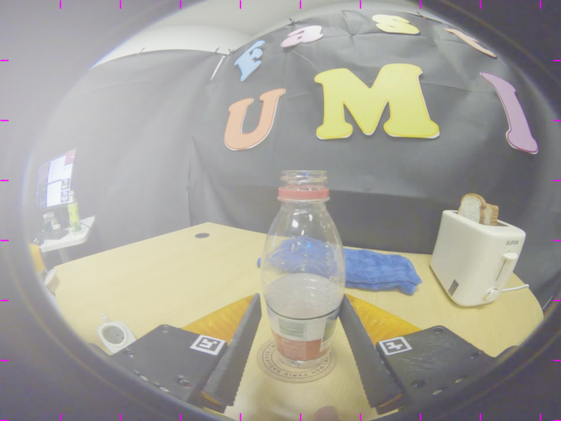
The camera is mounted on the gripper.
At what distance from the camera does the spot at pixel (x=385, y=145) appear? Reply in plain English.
I'd say 41.7 centimeters.

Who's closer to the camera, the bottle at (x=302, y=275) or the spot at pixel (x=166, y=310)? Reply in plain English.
The bottle at (x=302, y=275).

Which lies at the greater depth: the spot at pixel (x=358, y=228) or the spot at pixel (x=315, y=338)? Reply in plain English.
The spot at pixel (x=358, y=228) lies farther out.

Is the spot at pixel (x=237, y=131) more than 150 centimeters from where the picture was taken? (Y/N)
N

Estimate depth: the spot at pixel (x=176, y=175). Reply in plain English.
Estimated at 108.3 centimeters.

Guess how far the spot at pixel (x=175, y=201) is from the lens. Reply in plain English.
It's about 109.7 centimeters away.

